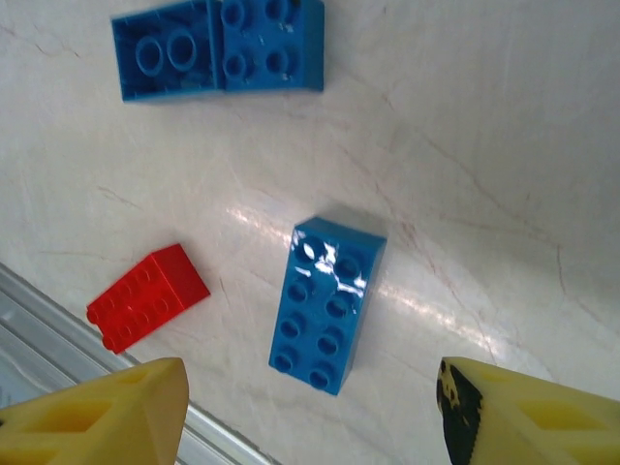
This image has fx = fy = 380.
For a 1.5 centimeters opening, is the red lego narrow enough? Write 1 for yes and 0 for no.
0

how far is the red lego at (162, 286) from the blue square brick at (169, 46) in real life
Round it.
Straight line: 10 centimeters.

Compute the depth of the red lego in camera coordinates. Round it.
Looks like 18 centimeters.

